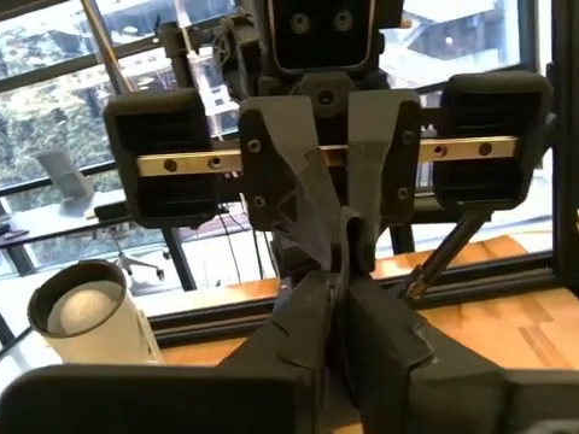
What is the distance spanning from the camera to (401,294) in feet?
1.835

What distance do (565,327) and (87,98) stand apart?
3520 millimetres

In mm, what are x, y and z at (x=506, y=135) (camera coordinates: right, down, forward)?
(97, -37, 173)

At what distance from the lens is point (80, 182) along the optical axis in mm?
2658

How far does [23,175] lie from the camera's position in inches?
132.91

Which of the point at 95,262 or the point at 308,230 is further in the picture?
the point at 95,262

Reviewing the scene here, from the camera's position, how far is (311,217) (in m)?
0.128

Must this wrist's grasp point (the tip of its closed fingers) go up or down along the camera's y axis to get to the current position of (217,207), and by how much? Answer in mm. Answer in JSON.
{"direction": "up", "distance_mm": 25}

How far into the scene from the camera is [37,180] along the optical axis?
3.385m

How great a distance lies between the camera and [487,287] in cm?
54.3

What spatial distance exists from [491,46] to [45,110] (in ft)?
12.021

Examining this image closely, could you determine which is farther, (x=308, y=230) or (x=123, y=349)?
(x=123, y=349)

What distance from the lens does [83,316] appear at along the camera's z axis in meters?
0.459

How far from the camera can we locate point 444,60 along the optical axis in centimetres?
317.8

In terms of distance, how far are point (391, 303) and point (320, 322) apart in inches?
0.74

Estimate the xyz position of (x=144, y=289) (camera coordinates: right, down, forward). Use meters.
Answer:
(-1.032, 0.519, 2.777)

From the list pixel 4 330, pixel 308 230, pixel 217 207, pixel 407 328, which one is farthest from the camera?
pixel 4 330

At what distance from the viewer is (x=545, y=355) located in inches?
16.83

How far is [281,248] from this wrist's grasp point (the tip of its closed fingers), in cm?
42.9

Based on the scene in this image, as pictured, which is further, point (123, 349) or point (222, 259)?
point (222, 259)

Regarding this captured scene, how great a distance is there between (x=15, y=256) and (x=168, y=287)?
1.638 metres

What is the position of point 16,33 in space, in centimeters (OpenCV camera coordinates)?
(-210.0, -141.4, 301.5)

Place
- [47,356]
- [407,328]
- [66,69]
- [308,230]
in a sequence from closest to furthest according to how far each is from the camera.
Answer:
[407,328], [308,230], [47,356], [66,69]

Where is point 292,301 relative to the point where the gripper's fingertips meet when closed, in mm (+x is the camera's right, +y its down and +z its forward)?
(-11, -2, -26)

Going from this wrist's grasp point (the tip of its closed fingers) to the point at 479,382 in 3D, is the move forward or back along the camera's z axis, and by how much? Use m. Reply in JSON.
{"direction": "back", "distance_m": 0.070}

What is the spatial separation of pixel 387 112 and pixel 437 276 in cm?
44.0

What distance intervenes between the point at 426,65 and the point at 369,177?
348.9 centimetres
